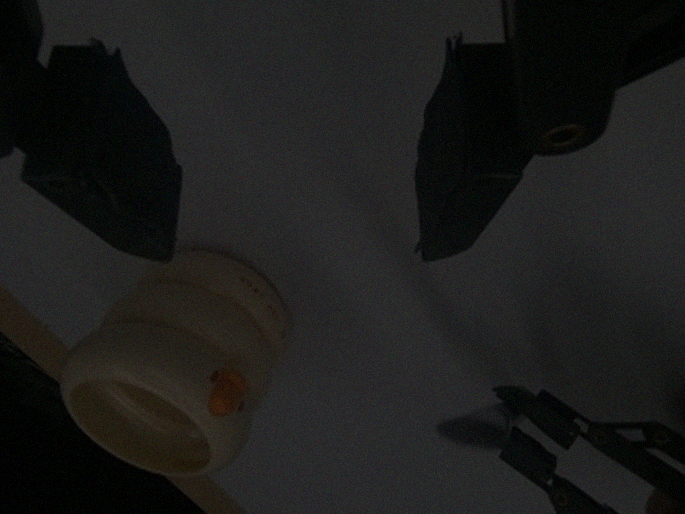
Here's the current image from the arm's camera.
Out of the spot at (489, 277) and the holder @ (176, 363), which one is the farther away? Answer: The spot at (489, 277).
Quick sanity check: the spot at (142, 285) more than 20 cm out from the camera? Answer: Yes.
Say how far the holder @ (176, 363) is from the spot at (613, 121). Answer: Approx. 22.2 cm.
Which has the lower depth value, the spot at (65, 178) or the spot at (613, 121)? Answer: The spot at (65, 178).
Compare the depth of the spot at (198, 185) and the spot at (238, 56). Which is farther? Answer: The spot at (198, 185).
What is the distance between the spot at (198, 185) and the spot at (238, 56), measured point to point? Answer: Approx. 7.9 cm.
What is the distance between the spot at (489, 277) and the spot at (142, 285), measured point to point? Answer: Approx. 19.6 cm.
